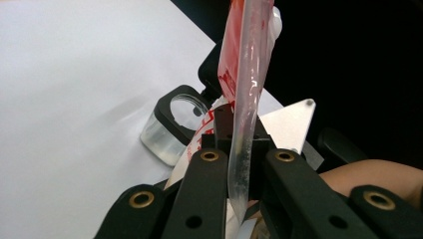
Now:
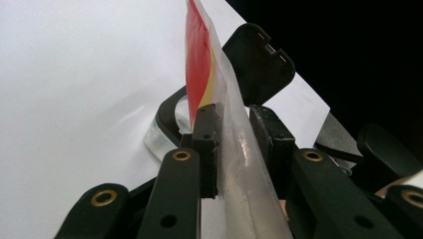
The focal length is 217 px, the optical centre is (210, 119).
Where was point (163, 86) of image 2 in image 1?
[154, 95]
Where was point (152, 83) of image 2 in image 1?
[145, 92]
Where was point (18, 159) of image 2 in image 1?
[31, 149]
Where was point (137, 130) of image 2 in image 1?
[133, 130]
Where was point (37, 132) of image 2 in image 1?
[47, 128]
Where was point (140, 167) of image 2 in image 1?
[137, 160]
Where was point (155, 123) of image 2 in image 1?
[154, 116]
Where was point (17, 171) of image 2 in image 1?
[30, 159]
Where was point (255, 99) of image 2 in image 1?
hidden
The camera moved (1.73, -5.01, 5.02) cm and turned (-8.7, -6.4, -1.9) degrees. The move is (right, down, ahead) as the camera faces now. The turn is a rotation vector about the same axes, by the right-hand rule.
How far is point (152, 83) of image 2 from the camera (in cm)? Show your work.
Match in image 1: (145, 92)
Lens distortion: small
With the camera's turn undone = (145, 92) rotated by (8.7, 6.4, 1.9) degrees = (171, 57)
Parallax in y = 57 − 83 = -26 px
Pixels from centre = 57 − 119 = -62 px
Depth = (focal length × move down − pixels from centre × move ahead) / parallax = (217 × (-5.01) − (-62) × 5.02) / (-26) = (-1087.17 − (-311.24)) / (-26) = -775.93 / (-26) = 29.8 cm
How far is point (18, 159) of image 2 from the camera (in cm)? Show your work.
Match in image 1: (31, 149)
Lens distortion: small
With the camera's turn undone = (31, 149) rotated by (8.7, 6.4, 1.9) degrees = (69, 110)
Parallax in x = 69 − 18 = 51 px
Pixels from centre = 69 − 210 = -141 px
Depth = (focal length × move right − pixels from centre × move ahead) / parallax = (217 × 1.73 − (-141) × 5.02) / 51 = (375.41 − (-707.82)) / 51 = 1083.23 / 51 = 21.2 cm
